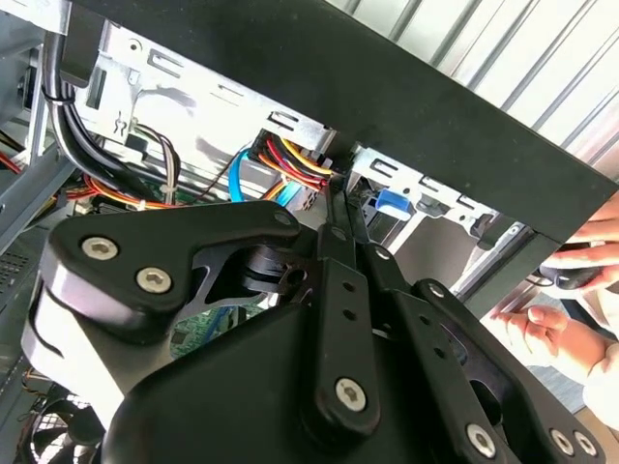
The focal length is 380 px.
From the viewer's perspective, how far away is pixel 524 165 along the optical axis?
15.9 cm

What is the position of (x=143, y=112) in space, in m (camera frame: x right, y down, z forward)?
(-0.131, -0.093, 0.303)

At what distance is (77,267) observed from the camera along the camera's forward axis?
0.07 m

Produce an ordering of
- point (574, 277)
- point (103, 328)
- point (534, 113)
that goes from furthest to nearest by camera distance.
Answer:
point (574, 277), point (534, 113), point (103, 328)

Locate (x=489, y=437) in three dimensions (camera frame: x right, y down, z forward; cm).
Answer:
(3.2, 3.6, 6.6)

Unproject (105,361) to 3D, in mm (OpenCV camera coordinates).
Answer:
(-35, 22, 65)

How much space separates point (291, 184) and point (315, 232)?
14.2 centimetres

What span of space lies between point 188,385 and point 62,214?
0.34 metres

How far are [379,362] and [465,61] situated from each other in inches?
11.86

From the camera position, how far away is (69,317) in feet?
0.23

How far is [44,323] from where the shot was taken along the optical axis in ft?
0.25

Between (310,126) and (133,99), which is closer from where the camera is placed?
(310,126)

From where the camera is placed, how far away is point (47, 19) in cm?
11.9

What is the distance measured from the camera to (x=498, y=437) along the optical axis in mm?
67

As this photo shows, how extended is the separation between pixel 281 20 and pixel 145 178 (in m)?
0.25

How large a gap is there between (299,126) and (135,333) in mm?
100

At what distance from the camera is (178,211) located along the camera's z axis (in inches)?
3.65

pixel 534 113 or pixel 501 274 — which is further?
pixel 534 113

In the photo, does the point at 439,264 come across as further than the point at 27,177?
Yes

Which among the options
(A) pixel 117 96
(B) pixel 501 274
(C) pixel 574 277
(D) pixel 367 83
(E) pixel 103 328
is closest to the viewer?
(E) pixel 103 328

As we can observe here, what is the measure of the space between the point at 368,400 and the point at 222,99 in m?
0.11

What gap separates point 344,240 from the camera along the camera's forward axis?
0.12 m

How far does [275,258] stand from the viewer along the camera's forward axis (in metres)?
0.11
